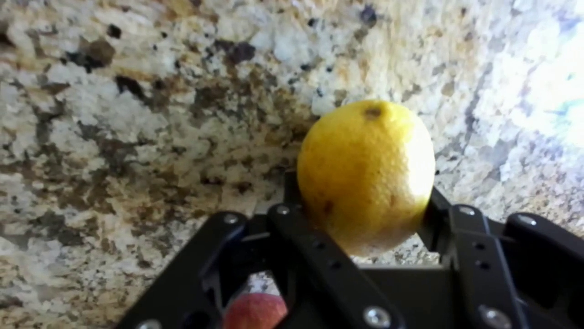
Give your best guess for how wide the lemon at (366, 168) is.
2.2 inches

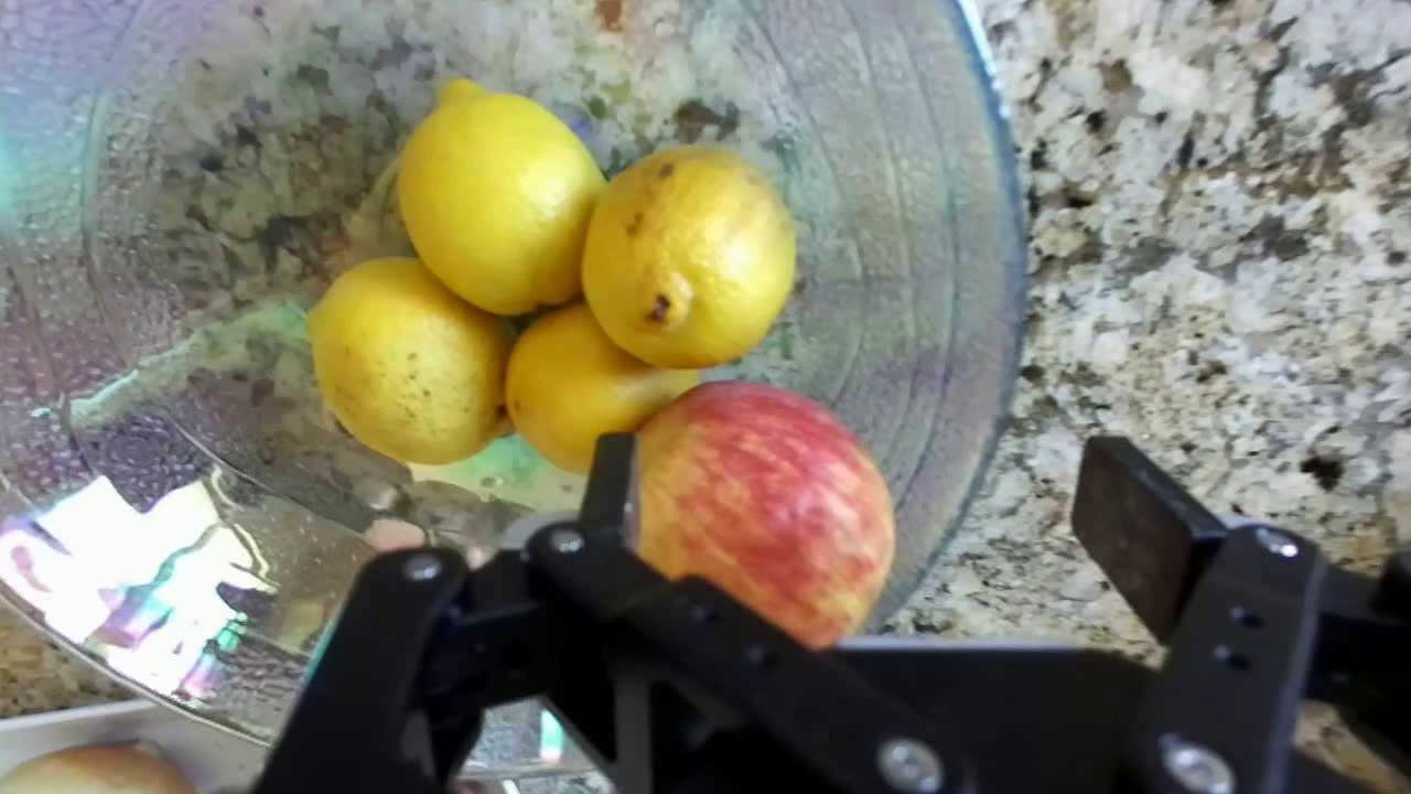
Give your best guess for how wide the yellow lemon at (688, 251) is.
2.2 inches

